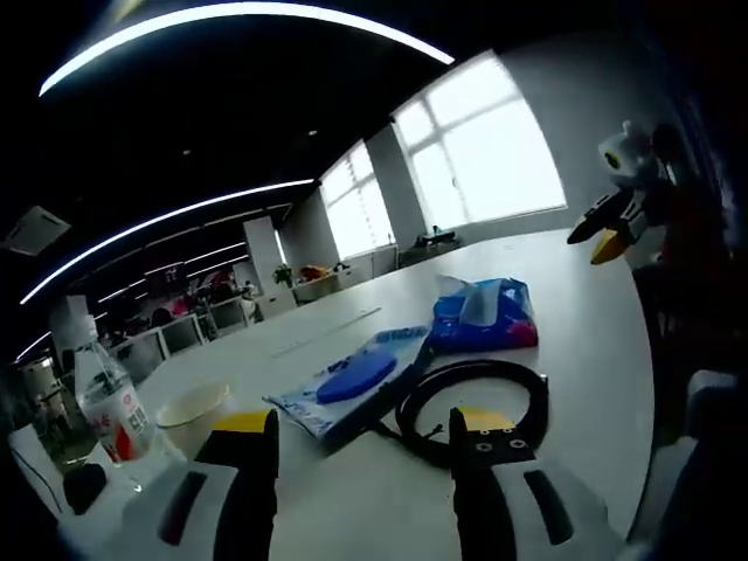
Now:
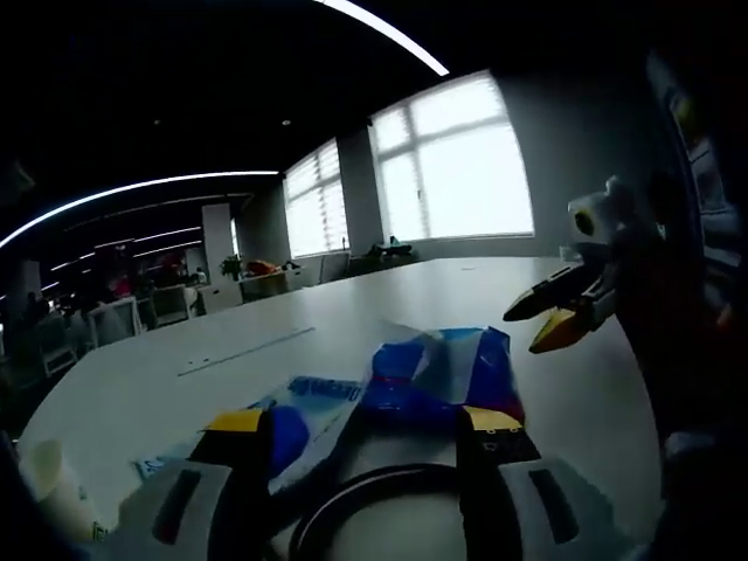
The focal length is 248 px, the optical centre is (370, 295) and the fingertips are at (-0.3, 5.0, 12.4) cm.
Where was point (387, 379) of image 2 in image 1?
[444, 320]
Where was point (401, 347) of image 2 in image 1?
[451, 298]
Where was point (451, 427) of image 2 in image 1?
[489, 342]
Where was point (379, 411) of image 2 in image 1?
[441, 338]
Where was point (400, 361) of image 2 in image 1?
[451, 307]
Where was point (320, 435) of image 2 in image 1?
[403, 359]
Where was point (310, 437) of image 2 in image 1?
[396, 362]
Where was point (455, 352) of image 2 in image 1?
[485, 294]
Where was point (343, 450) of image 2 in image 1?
[420, 365]
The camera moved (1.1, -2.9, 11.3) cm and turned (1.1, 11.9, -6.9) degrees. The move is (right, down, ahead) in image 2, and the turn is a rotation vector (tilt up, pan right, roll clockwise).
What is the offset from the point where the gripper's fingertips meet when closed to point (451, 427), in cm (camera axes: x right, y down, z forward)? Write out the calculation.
Same point in image 1: (489, 342)
Lens distortion: too large to triangulate
Depth by eye ~ 16.7 cm
Right of the camera ~ 6.4 cm
Down from the camera ~ 10.3 cm
Offset = (right, down, depth) - fingertips = (6.4, 10.3, 16.7) - (-0.3, 5.0, 12.4) = (6.7, 5.3, 4.3) cm
If I closed now, would that point be between the fingertips? no
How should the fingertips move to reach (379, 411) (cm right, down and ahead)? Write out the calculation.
Same point in image 1: (441, 338)
Lens distortion: too large to triangulate
Depth by eye ~ 18.6 cm
Right of the camera ~ 0.7 cm
Down from the camera ~ 9.4 cm
Offset = (right, down, depth) - fingertips = (0.7, 9.4, 18.6) - (-0.3, 5.0, 12.4) = (1.0, 4.4, 6.2) cm
If I closed now, would that point be between the fingertips? no
